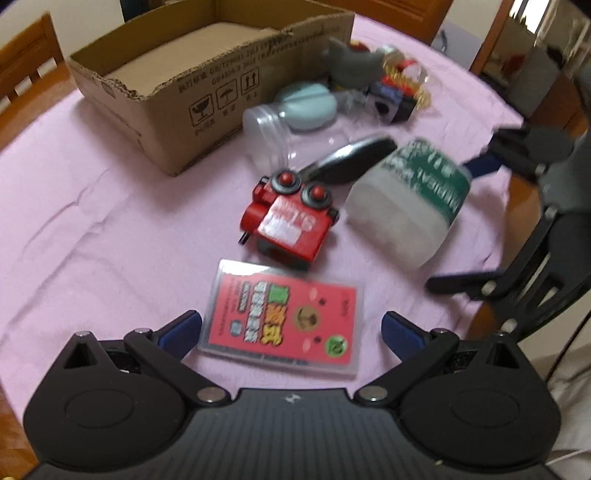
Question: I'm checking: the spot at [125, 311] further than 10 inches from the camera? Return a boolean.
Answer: False

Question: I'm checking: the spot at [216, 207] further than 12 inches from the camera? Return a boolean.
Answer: False

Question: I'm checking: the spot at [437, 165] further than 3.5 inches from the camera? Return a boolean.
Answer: True

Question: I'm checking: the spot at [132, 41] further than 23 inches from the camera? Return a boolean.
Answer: False

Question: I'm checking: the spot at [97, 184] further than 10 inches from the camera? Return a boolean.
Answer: False

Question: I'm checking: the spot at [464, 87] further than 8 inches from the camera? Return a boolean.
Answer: True

